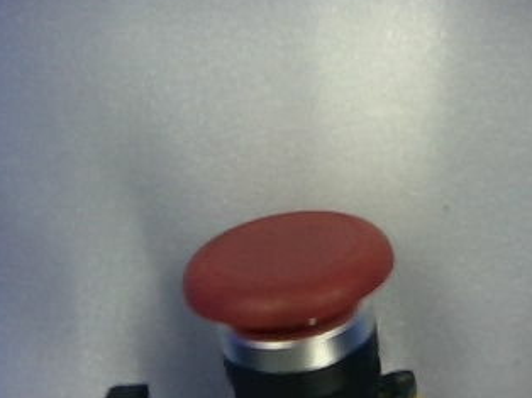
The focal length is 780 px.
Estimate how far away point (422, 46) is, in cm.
15.7
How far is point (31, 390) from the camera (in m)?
0.173
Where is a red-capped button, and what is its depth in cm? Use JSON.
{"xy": [293, 271], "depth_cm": 14.0}
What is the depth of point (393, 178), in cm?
16.2
